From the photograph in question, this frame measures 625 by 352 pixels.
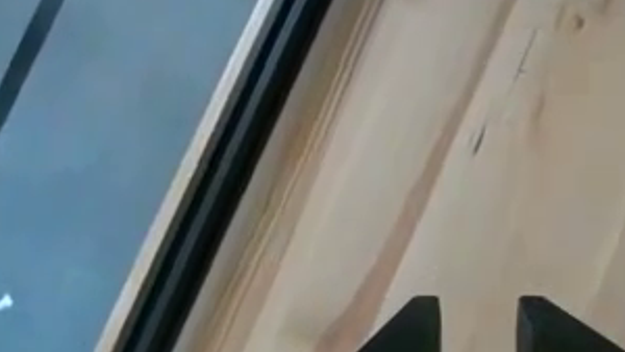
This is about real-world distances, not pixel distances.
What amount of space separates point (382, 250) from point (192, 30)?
4.353 ft

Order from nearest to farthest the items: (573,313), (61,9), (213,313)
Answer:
1. (573,313)
2. (213,313)
3. (61,9)

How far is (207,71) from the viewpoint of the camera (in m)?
1.52

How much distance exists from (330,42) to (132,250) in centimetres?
120.5

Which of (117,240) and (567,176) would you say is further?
(117,240)

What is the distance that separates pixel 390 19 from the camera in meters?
0.35

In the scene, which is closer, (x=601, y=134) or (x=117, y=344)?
(x=601, y=134)

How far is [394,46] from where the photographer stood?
1.136 ft

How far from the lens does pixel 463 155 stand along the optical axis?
1.033 feet

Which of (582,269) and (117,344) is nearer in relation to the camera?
(582,269)

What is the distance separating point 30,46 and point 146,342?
1593 millimetres

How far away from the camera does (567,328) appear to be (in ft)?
0.29

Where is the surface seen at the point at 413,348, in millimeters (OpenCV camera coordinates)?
(13, 21, 82)

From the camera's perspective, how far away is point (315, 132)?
35.4 centimetres

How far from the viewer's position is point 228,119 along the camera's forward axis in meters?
0.36

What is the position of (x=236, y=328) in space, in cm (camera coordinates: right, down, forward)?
(-3.7, 7.7, 34.6)

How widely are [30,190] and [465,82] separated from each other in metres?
1.51

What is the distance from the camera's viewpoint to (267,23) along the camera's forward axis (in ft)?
1.20

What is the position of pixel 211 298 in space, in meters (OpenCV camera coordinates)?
(-0.050, 0.063, 0.356)

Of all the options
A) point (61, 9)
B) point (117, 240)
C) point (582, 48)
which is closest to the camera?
point (582, 48)

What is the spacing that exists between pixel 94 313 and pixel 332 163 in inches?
49.98

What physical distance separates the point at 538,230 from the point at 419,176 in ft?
0.21

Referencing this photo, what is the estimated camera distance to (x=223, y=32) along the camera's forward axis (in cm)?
152.5
